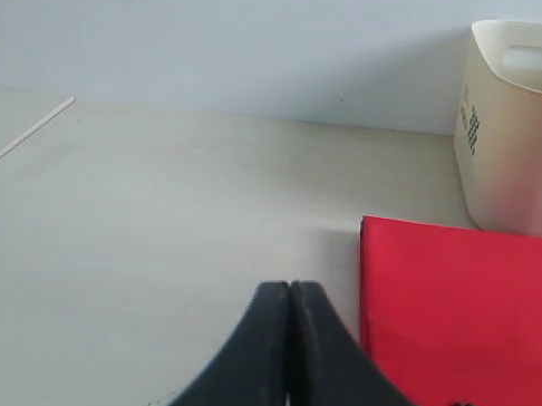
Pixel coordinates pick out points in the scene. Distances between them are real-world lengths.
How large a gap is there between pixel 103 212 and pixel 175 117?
22.0 centimetres

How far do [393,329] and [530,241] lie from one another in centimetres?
16.7

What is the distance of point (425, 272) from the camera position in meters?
0.42

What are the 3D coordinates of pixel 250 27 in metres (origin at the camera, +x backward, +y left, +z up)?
(-0.647, 0.025, 0.209)

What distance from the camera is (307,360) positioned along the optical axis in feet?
0.28

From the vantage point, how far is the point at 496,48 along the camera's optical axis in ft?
1.98

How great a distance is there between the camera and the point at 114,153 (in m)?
0.60

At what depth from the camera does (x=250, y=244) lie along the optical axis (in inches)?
18.56

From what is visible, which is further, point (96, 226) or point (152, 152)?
point (152, 152)

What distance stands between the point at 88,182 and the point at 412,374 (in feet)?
1.18

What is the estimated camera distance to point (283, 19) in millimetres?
635

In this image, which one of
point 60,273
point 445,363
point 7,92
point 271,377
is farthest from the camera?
point 7,92

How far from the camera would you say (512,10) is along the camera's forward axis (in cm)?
59.0

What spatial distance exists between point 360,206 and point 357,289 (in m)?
0.12

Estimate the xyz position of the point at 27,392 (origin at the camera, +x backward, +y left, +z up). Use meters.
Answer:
(-0.346, 0.147, -0.114)

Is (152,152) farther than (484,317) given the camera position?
Yes

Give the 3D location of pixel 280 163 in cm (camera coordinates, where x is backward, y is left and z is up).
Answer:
(-60.1, -1.0, 4.4)

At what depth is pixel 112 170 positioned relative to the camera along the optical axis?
572mm

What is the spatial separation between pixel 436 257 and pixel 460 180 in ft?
0.56

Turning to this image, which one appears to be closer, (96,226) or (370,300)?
(370,300)

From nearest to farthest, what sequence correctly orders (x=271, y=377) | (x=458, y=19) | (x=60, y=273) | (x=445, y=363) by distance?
1. (x=271, y=377)
2. (x=445, y=363)
3. (x=60, y=273)
4. (x=458, y=19)

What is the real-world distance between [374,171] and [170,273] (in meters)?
0.26

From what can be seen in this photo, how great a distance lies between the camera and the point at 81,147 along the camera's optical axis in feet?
2.01
